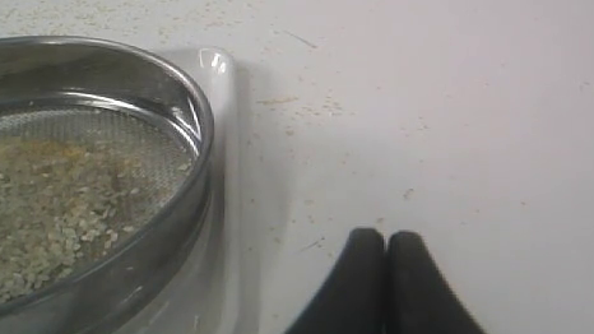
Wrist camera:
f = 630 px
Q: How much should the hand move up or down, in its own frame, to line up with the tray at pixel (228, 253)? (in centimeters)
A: The TCP, moving up or down in the gripper frame to center on the tray at pixel (228, 253), needs to go 10.9 centimeters down.
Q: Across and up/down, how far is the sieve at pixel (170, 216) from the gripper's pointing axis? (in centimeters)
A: The in-plane displacement from the gripper axis to the sieve at pixel (170, 216) amounts to 9.4 centimeters left and 7.1 centimeters down.
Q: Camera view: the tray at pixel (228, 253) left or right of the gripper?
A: In this image, the tray at pixel (228, 253) sits on the gripper's left.
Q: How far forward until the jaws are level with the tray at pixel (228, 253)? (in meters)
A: The tray at pixel (228, 253) lies ahead of the gripper tips, along the gripper axis, by 0.176 meters.
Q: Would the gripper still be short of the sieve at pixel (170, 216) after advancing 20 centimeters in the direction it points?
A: no
